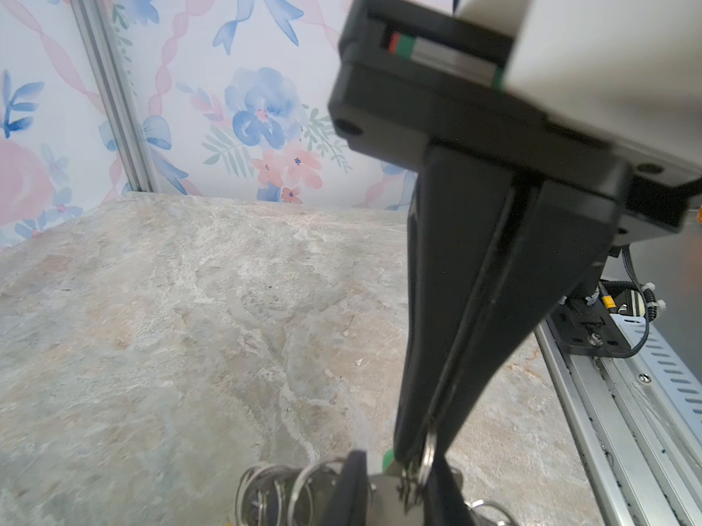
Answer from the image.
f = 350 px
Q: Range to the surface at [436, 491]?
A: 7.4 centimeters from the camera.
